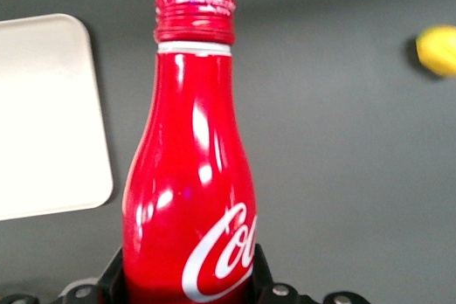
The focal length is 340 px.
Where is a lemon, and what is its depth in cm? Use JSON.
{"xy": [448, 50], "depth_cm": 43.6}
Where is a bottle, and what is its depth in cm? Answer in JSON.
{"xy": [190, 198], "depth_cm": 10.4}
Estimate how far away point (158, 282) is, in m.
0.110
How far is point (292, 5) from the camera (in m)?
0.472
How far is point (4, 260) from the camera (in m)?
0.493
